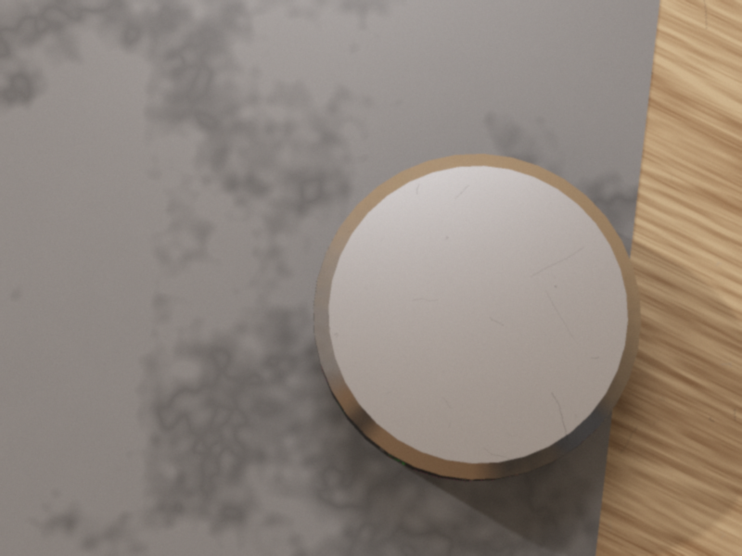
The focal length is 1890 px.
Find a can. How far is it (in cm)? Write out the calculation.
Position in the image: (476, 317)
Edge pixels: (441, 157), (512, 476)
Size in the image = sqrt((512 - 441)^2 + (476 - 157)^2) = 327 px
Real size: about 8.5 cm
Depth = focal length * real size / size in the image = 1890 * 8.5 / 327 = 49.1 cm
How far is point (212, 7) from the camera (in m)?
0.530
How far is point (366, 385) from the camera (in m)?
0.482
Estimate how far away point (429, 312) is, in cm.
48.5
